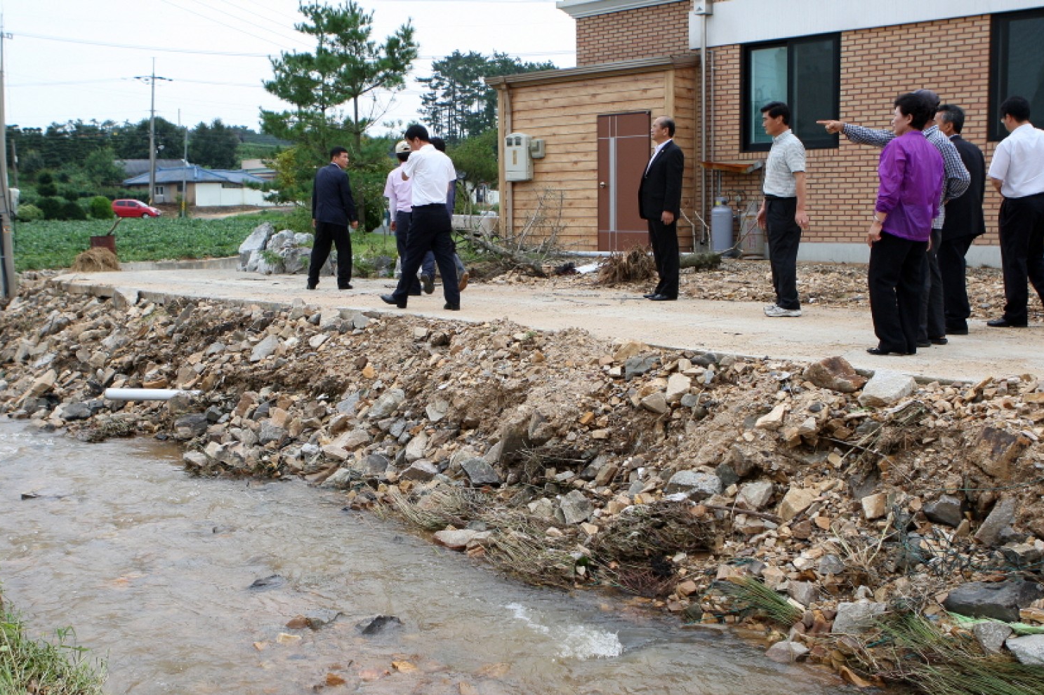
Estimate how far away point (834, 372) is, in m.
6.324
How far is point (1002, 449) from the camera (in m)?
5.238
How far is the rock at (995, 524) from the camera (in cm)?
507.0
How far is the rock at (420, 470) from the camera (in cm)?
777.7
